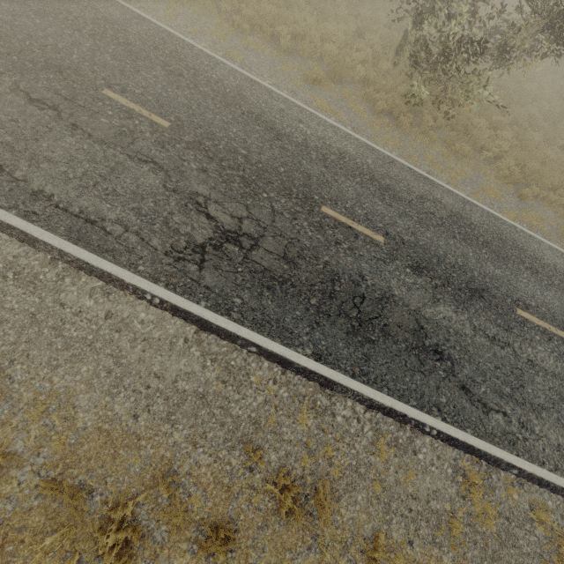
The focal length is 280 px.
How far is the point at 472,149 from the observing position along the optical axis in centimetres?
1107

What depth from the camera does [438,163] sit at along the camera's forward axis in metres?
9.73

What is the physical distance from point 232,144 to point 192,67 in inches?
118

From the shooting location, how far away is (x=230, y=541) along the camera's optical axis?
4.08 metres

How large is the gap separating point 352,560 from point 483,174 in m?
12.1

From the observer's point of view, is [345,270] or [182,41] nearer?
[345,270]

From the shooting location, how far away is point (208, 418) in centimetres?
464

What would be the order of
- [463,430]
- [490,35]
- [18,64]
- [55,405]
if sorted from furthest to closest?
[490,35], [18,64], [463,430], [55,405]

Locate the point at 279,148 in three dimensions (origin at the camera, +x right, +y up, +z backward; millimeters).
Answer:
(-58, 3516, -7426)

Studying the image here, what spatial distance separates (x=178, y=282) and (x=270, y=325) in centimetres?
192

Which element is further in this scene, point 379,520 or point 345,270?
point 345,270

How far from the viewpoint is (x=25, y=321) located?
4469mm

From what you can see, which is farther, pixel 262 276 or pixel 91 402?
pixel 262 276

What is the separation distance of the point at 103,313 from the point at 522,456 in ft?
28.4

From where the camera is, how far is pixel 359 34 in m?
12.5

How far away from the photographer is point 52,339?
4.47 m

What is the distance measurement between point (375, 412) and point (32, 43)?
11.0 m

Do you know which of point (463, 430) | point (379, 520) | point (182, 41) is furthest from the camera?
point (182, 41)

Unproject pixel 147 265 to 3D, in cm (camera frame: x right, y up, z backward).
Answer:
(-249, 30, -521)

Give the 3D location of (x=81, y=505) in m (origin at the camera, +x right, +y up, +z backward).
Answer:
(-2.63, -2.93, -3.70)

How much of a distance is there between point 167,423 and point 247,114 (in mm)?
7550

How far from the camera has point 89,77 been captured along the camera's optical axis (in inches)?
257

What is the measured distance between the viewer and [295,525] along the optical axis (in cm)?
438
